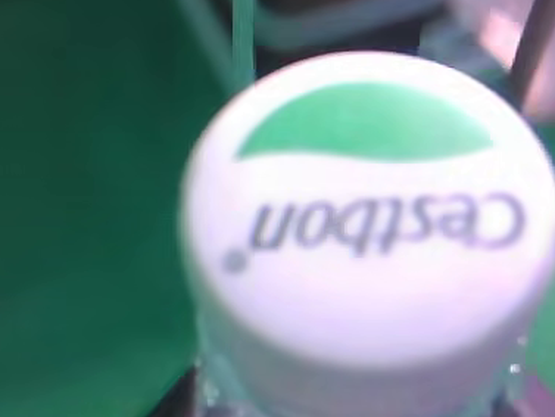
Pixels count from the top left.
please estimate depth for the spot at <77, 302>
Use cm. It's roughly 45.1 cm from the lens.
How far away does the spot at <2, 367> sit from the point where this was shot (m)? Looks like 0.427 m.
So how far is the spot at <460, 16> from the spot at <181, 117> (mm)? Close to 214 mm.
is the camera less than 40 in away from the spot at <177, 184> yes
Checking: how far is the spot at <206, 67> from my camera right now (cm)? The camera is 57.0 cm from the spot at <206, 67>.
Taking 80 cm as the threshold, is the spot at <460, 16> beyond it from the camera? no
